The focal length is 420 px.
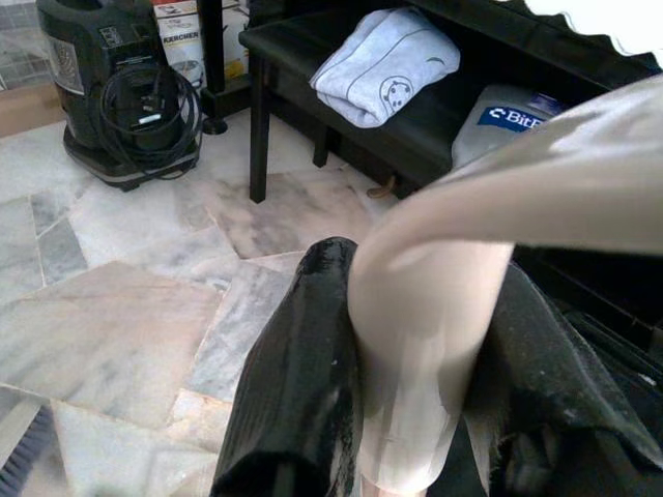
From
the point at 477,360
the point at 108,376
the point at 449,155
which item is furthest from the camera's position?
the point at 108,376

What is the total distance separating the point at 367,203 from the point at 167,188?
52.9 centimetres

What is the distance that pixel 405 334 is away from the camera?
0.061 meters

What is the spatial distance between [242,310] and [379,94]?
52.2cm

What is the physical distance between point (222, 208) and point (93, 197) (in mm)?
313

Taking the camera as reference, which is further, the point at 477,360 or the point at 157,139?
the point at 157,139

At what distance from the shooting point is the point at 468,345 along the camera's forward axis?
6.3cm

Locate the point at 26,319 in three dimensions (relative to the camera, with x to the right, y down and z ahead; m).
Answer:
(-0.606, 0.150, 0.816)

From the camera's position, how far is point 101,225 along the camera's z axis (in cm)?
97.7

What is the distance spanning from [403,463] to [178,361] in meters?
0.808

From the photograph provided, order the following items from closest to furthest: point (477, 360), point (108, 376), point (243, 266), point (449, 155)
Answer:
1. point (477, 360)
2. point (449, 155)
3. point (108, 376)
4. point (243, 266)

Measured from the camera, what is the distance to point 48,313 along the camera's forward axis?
82.9 centimetres

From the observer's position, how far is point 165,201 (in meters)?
1.053

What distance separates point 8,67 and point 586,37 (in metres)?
1.471

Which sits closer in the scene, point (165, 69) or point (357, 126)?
point (357, 126)

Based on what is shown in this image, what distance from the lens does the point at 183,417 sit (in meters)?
0.743

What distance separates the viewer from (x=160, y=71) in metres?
0.910

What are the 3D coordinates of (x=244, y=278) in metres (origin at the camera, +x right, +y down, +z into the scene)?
(-0.201, 0.078, 0.942)

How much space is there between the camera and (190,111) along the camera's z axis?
1.012 meters

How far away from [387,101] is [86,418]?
0.731m

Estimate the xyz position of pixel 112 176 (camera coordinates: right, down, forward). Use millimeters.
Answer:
(-533, -160, 999)

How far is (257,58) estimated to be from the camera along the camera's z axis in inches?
31.62
